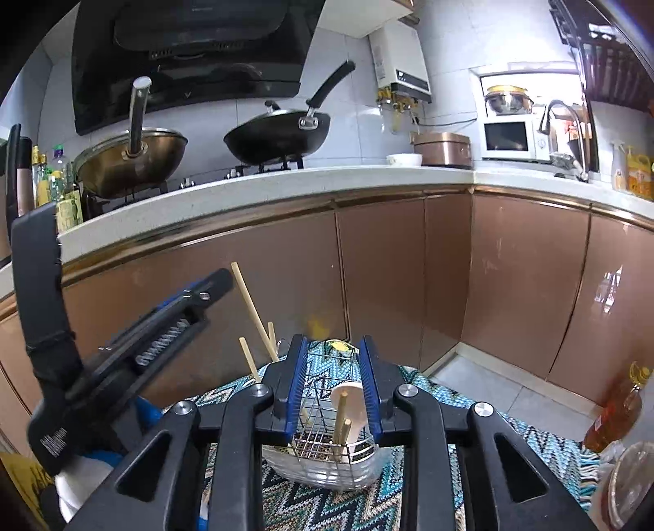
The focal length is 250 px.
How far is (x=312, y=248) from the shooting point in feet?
1.530

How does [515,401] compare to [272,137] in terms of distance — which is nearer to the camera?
[272,137]

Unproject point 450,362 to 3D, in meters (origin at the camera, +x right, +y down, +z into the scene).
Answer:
(0.523, 0.374, 0.995)

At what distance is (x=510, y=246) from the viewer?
27.64 inches

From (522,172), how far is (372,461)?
4.573 feet

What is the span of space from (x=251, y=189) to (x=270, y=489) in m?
0.427

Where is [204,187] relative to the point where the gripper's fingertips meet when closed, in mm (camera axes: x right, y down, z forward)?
(-191, -170, 193)

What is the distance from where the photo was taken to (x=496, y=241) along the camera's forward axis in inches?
29.38

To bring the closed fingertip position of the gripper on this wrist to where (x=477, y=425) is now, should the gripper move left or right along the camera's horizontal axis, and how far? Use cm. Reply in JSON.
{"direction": "right", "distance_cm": 4.3}

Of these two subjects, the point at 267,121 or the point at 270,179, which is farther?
the point at 267,121

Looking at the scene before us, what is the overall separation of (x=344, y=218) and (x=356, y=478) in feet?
1.429

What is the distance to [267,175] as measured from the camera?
375 millimetres

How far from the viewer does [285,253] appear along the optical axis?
17.19 inches

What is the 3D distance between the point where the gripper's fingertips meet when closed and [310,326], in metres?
0.388

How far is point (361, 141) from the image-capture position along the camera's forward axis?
1.116 meters

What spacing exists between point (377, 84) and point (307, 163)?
2.172ft

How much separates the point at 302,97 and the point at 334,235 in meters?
0.825

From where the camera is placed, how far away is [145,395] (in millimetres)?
331

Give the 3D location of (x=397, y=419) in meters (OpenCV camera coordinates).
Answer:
(0.021, 0.045, 0.070)

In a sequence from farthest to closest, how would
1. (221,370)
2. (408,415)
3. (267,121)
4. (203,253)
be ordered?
1. (267,121)
2. (221,370)
3. (203,253)
4. (408,415)

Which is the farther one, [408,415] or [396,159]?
[396,159]

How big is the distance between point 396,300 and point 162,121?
1002 millimetres

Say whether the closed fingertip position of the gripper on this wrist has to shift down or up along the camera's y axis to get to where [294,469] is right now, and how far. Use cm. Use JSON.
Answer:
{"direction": "down", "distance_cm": 17.2}

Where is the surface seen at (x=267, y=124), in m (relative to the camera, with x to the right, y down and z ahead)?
(-0.160, -0.378, 0.525)

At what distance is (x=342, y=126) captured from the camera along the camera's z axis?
3.407ft

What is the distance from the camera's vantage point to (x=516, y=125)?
0.840 m

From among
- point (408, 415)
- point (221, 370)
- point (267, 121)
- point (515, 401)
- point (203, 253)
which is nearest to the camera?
point (408, 415)
